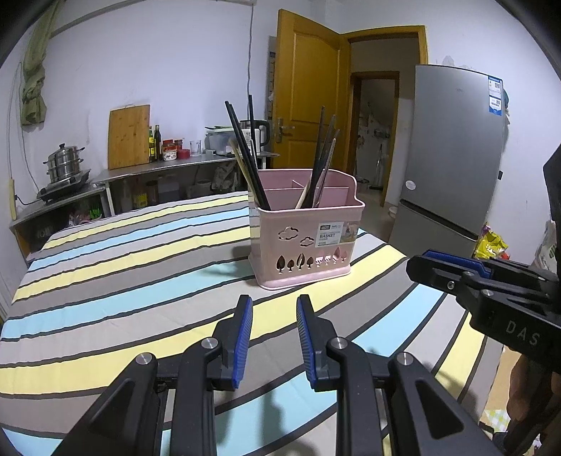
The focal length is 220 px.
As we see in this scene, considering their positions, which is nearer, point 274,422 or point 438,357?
point 274,422

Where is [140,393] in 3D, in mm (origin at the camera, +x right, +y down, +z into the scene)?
(-44, 51, 43)

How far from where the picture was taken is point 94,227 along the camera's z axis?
0.424 metres

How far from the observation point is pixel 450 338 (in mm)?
195

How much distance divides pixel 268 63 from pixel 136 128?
122.9 centimetres

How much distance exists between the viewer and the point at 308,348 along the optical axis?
0.077 m

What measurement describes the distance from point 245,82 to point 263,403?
77.59 inches

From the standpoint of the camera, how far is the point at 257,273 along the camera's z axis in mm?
299

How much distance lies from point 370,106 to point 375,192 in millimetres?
1559

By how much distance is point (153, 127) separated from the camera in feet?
4.184

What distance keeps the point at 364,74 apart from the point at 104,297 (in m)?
3.644

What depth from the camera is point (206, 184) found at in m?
1.559

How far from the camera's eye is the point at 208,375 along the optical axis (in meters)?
0.061

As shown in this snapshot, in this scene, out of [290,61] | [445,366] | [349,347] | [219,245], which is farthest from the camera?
[290,61]

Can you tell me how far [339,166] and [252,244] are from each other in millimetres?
1937

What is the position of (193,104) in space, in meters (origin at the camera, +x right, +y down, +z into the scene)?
(-0.647, -0.946, 1.386)

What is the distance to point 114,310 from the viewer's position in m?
0.213

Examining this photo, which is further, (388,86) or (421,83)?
(388,86)

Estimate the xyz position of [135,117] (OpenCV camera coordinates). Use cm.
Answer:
(-98.6, -79.1, 113.3)

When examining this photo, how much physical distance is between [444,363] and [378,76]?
3.469 m

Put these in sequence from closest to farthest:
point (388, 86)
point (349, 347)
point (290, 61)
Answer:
point (349, 347), point (290, 61), point (388, 86)

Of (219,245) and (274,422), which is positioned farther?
(219,245)

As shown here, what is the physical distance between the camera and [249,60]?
4.740ft
